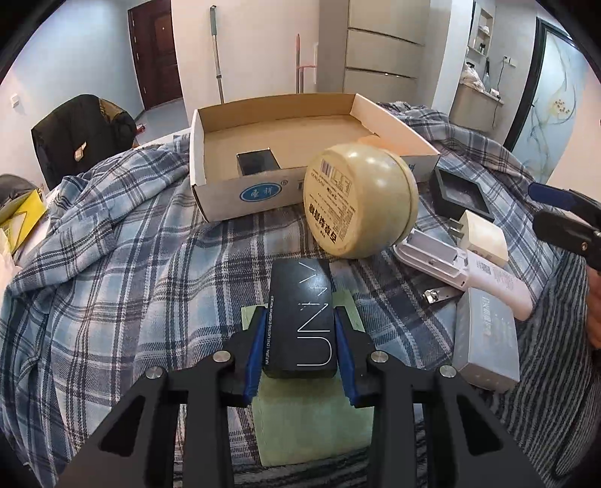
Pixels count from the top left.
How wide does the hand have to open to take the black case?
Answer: 0.032m
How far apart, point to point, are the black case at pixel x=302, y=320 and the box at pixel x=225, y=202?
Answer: 0.104m
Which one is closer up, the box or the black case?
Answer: The black case
